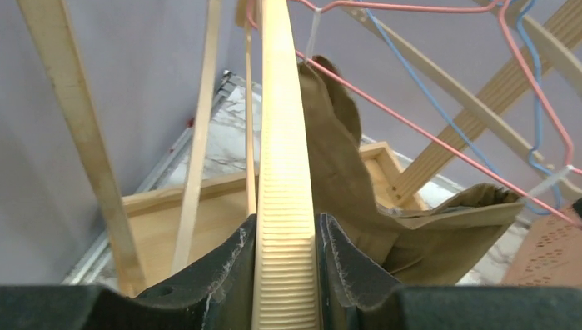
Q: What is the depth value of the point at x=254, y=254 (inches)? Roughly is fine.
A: 5 in
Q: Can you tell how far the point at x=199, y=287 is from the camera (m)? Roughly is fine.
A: 0.08 m
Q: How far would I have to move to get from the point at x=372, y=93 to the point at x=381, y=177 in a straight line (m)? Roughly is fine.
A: 0.18 m
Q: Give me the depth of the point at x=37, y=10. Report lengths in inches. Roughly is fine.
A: 7 in
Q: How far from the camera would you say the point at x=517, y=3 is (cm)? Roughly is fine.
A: 33 cm
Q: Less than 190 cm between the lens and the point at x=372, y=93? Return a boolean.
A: true
